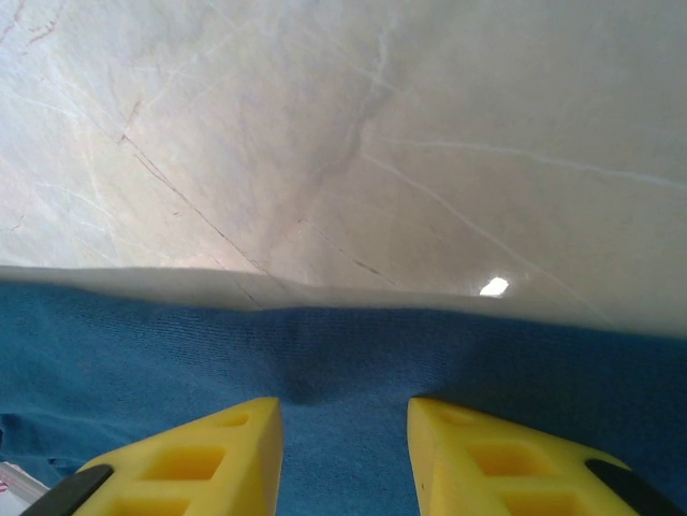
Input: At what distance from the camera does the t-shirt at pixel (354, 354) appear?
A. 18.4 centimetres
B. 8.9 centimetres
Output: B. 8.9 centimetres
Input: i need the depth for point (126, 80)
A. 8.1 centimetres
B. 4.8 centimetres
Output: A. 8.1 centimetres
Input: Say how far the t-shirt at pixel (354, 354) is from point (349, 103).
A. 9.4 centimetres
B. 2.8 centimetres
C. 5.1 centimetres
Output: C. 5.1 centimetres
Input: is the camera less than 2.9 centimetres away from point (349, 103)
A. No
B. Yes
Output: A. No
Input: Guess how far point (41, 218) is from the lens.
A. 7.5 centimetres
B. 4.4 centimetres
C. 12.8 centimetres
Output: C. 12.8 centimetres
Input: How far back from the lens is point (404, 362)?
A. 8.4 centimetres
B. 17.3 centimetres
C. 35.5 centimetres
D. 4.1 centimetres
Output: A. 8.4 centimetres
